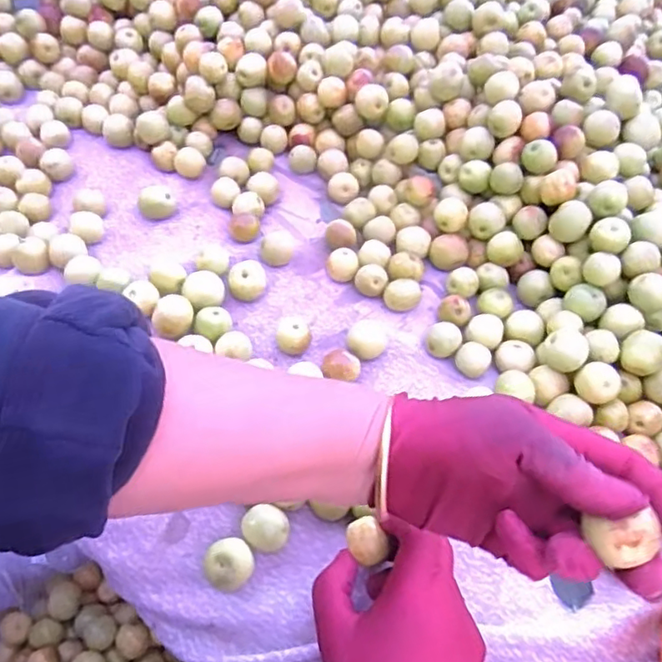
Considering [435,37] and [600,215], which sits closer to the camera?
[600,215]

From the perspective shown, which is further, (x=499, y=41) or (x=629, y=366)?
(x=499, y=41)

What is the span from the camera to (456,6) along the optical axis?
2.096 ft

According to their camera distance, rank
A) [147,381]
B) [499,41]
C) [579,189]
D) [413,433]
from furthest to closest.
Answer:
[499,41] > [579,189] > [413,433] > [147,381]

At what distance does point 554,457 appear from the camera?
0.821ft

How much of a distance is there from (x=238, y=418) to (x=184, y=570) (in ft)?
0.602

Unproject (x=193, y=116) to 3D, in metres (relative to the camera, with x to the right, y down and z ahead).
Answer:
(-0.141, -0.221, 0.600)

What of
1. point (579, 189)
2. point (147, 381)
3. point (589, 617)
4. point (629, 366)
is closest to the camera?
point (147, 381)

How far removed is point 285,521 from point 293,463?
0.139m

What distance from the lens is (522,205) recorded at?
534 mm

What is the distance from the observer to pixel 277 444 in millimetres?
263

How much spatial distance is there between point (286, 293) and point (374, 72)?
268 millimetres

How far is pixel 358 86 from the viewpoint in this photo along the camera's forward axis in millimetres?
589

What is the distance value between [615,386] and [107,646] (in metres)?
0.509

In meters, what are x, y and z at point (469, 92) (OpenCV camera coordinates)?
(0.137, -0.235, 0.574)

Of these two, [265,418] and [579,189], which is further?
[579,189]

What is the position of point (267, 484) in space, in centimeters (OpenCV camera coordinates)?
(-3.0, 7.2, 27.2)

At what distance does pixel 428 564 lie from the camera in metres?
0.321

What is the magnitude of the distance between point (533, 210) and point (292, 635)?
0.397 metres

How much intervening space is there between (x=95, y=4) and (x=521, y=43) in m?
0.477

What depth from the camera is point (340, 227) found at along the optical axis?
0.537 metres

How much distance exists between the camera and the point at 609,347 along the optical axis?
0.451 meters

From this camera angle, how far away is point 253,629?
1.208 feet
